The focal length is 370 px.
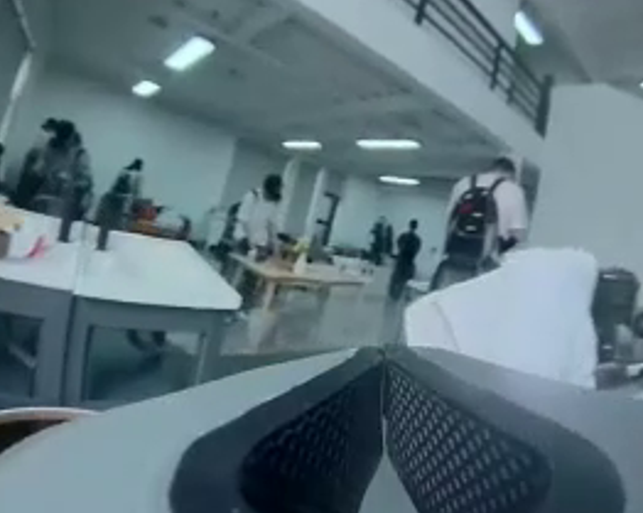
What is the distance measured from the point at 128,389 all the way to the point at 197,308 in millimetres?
354

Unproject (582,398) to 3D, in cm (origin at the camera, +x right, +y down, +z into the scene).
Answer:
(5.7, 3.6, 7.4)

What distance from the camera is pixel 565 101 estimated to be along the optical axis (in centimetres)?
413.0

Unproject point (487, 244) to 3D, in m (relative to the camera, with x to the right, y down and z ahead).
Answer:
(0.959, -0.044, 2.050)

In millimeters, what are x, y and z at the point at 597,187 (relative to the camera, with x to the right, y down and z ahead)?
(3347, -688, 3749)

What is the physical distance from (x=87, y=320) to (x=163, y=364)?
470mm

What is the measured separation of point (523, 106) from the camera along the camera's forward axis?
4.316m

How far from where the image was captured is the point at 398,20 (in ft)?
8.443

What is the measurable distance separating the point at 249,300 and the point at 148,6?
10.344 feet

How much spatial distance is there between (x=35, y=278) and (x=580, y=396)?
3.177 feet

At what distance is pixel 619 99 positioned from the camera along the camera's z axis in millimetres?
3598

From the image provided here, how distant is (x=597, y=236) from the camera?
3.718 metres

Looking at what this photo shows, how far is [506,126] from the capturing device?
12.650ft

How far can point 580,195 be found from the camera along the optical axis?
3895 mm

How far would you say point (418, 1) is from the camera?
2868mm

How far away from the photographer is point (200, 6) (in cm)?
285.8
